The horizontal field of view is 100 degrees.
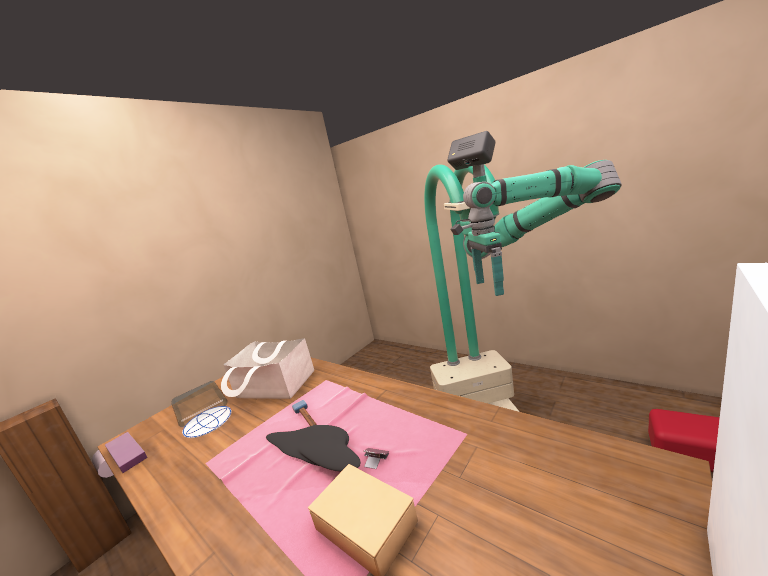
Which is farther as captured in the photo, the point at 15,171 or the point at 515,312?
the point at 515,312

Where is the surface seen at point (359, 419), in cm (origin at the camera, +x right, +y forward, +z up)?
(-9.0, 118.7, -48.4)

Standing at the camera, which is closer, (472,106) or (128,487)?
(128,487)

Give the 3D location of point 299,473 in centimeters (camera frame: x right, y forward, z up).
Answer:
(-26.0, 99.2, -57.0)

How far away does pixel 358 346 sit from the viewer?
336.4cm

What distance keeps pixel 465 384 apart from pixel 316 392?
2.876 feet

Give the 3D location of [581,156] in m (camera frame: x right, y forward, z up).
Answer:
(1.155, 1.887, 0.769)

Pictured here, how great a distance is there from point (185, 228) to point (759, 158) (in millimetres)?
3080

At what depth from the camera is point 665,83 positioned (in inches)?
62.39

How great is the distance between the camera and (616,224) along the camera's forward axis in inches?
74.67

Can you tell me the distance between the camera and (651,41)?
1.565 meters

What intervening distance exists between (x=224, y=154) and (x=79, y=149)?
0.774 meters

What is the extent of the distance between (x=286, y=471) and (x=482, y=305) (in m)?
1.993

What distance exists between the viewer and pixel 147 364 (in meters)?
1.949

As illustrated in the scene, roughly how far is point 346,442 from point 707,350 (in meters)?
2.126

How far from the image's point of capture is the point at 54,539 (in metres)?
1.661

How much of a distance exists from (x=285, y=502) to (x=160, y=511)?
40.3 centimetres

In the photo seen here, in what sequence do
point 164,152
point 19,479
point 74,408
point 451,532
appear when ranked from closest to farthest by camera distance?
point 451,532
point 19,479
point 74,408
point 164,152

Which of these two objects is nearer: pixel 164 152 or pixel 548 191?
pixel 548 191

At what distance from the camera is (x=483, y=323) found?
267.0cm

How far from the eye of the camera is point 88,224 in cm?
172.8

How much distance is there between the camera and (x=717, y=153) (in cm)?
155.9

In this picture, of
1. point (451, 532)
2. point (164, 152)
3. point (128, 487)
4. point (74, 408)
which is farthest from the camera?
point (164, 152)
